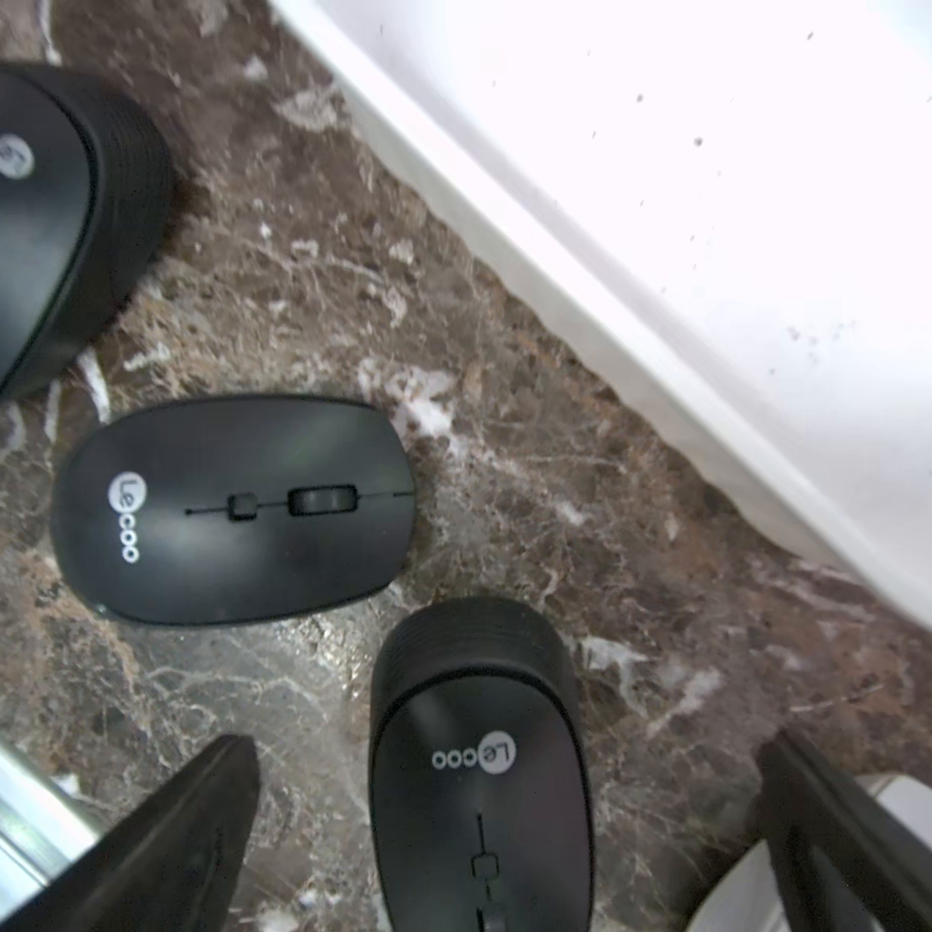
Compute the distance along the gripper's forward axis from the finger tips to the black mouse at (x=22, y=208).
8.6 centimetres
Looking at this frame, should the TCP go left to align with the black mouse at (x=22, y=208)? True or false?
true
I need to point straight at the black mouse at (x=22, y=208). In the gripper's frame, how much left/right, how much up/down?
left: 12.6 centimetres, up: 8.4 centimetres
